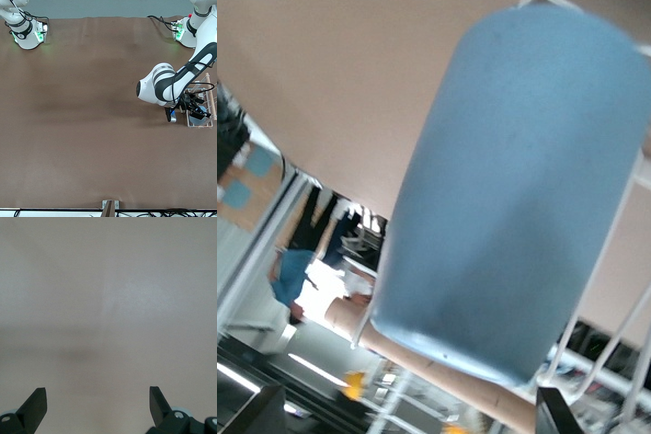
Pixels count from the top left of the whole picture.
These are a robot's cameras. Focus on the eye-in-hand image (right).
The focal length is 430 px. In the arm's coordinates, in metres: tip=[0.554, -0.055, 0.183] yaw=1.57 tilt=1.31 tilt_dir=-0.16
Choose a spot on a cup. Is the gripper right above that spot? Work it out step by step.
Cup: pixel (511, 192)
Where the gripper would land: (613, 42)
Gap right in the image: about -0.005 m
Gap up in the image: about 0.061 m, ignoring height (the point only appears below the landing spot because of the viewpoint)
Image right, in the arm's axes = (cos(yaw), sin(yaw)) = (cos(1.57), sin(1.57)) = (0.001, 1.000)
Image up, in the arm's axes = (-sin(yaw), cos(yaw)) = (-1.000, 0.001)
Move = gap right * image right + gap up * image up = -0.005 * (0.001, 1.000) + 0.061 * (-1.000, 0.001) = (-0.061, -0.005) m
Goal = tip + move = (0.554, -0.055) + (-0.061, -0.005) = (0.493, -0.060) m
Length of the move = sqrt((-0.061)^2 + (-0.005)^2) = 0.061 m
Lined up (within 0.02 m)? 0.061 >= 0.02, so no
